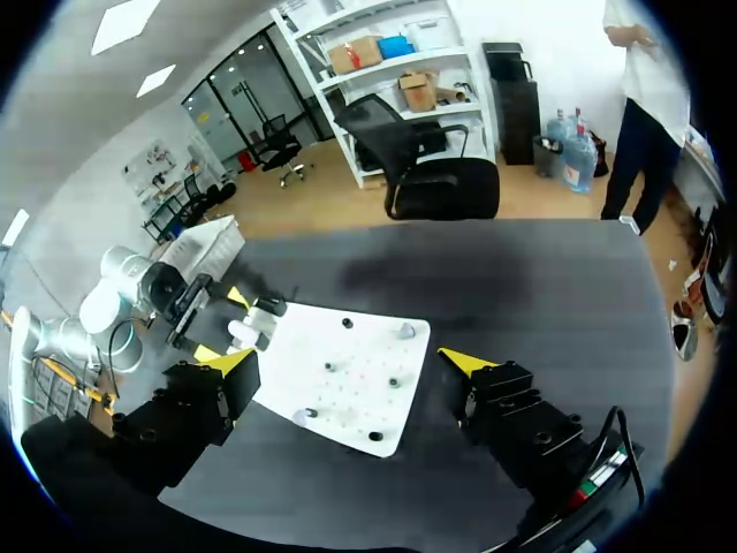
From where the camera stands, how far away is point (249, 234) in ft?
7.89

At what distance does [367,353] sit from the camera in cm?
27.1

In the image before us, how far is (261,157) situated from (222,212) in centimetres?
113.0

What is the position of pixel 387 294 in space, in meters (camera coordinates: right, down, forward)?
(0.043, 0.035, 0.324)

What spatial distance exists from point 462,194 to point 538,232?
0.72 m

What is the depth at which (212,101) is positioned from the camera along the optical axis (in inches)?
116.46

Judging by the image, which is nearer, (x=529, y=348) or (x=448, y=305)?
(x=529, y=348)

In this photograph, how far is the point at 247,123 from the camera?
3.35 metres

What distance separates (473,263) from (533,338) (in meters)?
0.13

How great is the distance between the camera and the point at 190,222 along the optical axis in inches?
114.16

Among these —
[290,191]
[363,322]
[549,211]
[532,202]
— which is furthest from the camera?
[290,191]

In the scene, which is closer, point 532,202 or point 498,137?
point 532,202

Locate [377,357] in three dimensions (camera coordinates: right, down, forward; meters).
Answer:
(0.025, 0.101, 0.262)

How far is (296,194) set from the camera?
2574 mm

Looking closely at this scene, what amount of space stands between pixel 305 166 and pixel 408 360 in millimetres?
3314

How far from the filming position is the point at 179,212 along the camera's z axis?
2926 mm

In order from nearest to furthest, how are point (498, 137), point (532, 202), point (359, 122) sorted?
point (359, 122)
point (532, 202)
point (498, 137)

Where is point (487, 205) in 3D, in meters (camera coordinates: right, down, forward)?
(0.530, -0.252, 0.852)

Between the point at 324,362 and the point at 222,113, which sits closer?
the point at 324,362

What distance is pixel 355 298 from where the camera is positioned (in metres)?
0.34

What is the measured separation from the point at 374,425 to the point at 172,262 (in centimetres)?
80.4

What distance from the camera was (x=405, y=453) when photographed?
0.18m

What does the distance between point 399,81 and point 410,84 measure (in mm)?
96
